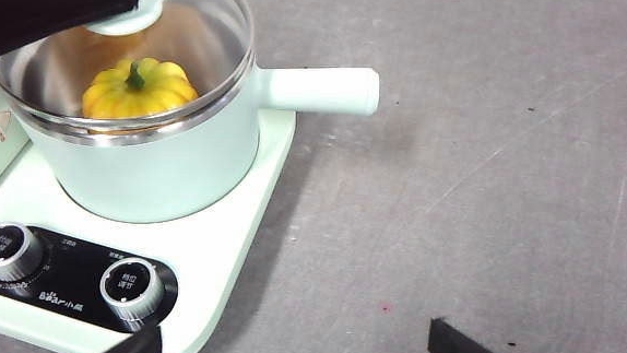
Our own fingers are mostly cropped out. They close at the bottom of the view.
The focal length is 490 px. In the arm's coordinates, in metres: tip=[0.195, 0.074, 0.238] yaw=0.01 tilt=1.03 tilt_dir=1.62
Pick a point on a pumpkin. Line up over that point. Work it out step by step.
Pumpkin: pixel (140, 86)
Where the gripper would land: below the picture
Offset right in the picture ≈ -0.112 m
Offset up in the picture ≈ 0.225 m
Picture right, in the arm's axes = (cos(yaw), sin(yaw)) = (cos(0.01), sin(0.01)) = (1.000, 0.010)
Picture up, in the arm's axes = (-sin(yaw), cos(yaw)) = (-0.010, 1.000)
Move = offset right × picture right + offset up × picture up = -0.112 × (1.000, 0.010) + 0.225 × (-0.010, 1.000) = (-0.114, 0.224) m
Goal = tip + move = (0.195, 0.074) + (-0.114, 0.224) = (0.081, 0.298) m
Distance to move = √((-0.114)² + 0.224²) = 0.251 m
Already lined up (within 0.02 m)? 0.251 ≥ 0.02, so no
